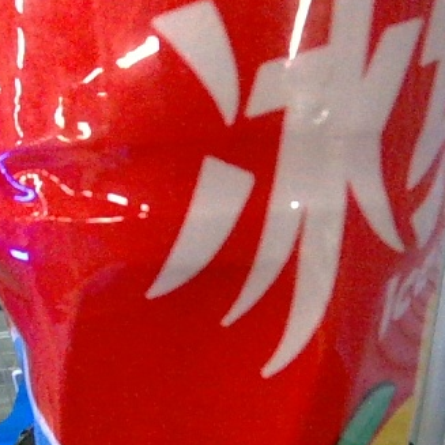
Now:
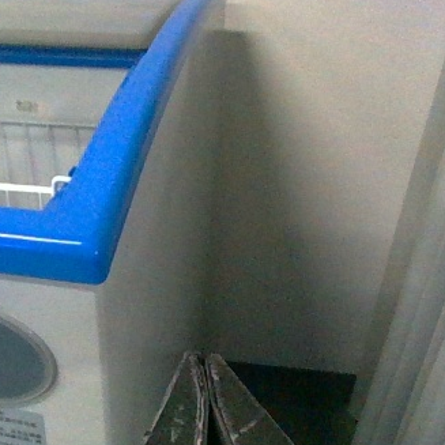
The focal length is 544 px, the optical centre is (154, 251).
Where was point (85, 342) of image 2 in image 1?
out of view
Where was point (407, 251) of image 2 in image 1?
hidden
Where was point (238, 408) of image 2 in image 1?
on the gripper
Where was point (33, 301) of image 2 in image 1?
out of view
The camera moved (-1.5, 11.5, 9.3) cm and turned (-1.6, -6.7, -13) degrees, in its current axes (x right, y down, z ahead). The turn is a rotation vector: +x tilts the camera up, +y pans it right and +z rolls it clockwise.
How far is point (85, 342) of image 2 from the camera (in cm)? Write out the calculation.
In image 1: out of view, so can't triangulate
Estimated depth ≈ 28.3 cm
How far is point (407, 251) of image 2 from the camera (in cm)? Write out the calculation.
In image 1: hidden, so can't triangulate
Estimated depth ≈ 80.3 cm
